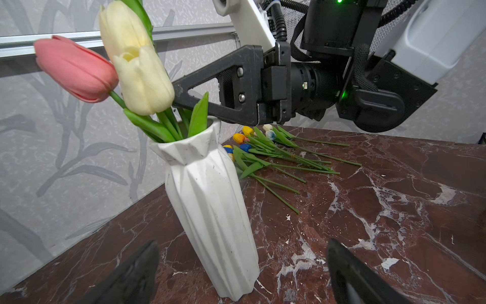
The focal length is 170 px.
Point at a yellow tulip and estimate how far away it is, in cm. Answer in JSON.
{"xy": [147, 89], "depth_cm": 12.2}
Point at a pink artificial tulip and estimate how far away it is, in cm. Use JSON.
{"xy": [85, 74], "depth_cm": 11.8}
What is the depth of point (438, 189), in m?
0.333
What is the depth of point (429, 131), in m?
0.496
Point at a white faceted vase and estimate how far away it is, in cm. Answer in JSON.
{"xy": [203, 189], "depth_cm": 16.2}
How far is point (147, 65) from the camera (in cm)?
11.7
